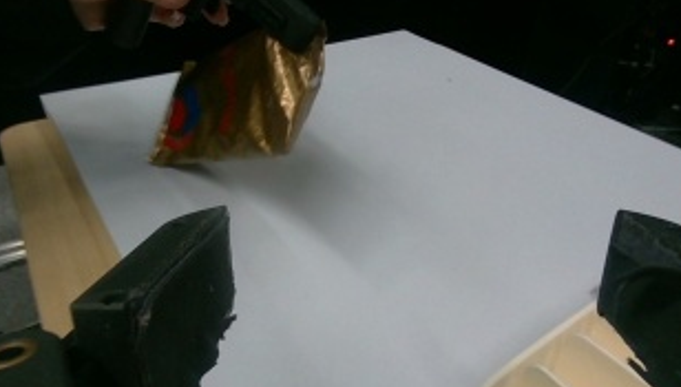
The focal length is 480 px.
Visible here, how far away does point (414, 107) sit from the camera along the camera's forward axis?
53.1cm

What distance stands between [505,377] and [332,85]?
1.430 ft

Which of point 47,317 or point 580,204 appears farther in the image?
point 580,204

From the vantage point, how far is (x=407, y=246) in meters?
0.342

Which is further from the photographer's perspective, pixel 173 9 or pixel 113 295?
pixel 173 9

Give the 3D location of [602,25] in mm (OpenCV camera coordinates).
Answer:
(805, -516, 1446)

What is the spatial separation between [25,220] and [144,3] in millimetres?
198

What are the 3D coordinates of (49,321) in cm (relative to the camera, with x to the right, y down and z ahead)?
(-18.2, 8.1, 30.8)

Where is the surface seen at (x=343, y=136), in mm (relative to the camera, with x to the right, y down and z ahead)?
(4, -56, 474)

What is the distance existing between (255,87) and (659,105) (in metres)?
2.091

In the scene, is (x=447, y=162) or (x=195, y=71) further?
(x=447, y=162)

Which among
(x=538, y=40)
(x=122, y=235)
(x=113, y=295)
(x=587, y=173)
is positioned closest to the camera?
(x=113, y=295)

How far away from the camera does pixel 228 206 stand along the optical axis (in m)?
0.378

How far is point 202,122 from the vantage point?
0.385 metres

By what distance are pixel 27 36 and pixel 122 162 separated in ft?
0.406

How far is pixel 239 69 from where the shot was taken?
1.160 feet

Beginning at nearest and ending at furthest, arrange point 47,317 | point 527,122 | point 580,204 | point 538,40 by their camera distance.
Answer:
point 47,317 < point 580,204 < point 527,122 < point 538,40

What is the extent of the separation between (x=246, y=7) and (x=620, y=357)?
28.0cm

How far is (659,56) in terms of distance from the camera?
1.751m

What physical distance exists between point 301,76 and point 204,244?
0.252 metres

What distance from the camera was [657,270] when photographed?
0.068 meters

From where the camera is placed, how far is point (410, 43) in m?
0.704

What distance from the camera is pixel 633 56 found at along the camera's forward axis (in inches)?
66.69
